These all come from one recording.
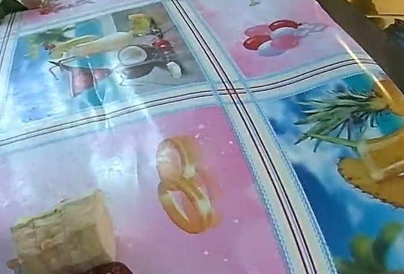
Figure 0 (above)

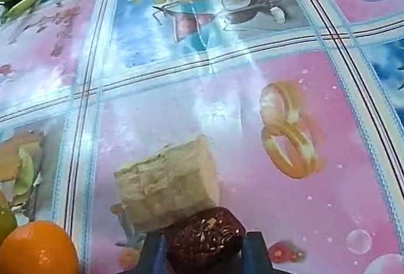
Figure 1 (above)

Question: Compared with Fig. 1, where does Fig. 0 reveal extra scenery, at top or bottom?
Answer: top

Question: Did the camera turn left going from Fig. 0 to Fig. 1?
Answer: yes

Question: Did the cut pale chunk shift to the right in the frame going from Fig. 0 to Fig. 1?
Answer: yes

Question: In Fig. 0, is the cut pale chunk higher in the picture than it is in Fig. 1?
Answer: no

